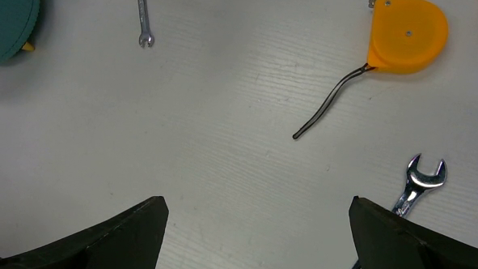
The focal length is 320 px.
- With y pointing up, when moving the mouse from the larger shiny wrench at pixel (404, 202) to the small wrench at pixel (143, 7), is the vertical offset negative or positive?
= positive
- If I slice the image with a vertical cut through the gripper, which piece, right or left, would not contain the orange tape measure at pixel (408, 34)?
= left
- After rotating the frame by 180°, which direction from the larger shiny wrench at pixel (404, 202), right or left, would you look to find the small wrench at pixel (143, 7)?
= right
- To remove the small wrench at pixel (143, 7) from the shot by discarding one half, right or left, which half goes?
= left
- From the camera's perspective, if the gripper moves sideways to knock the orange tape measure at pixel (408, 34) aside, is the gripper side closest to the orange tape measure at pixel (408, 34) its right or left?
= right
